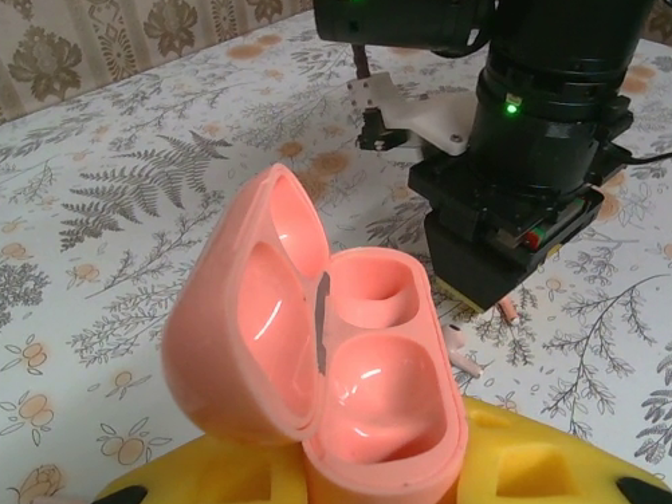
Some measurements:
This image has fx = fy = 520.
[INFO] pixel [50, 157] vs the salmon-pink charging case at [366, 380] nearer: The salmon-pink charging case at [366, 380].
[INFO] pixel [625, 268] distance from lens: 32.5 cm.
[INFO] pixel [152, 200] depth value: 39.4 cm.
[INFO] which nearer pixel [101, 40] or pixel [494, 367]: Pixel [494, 367].
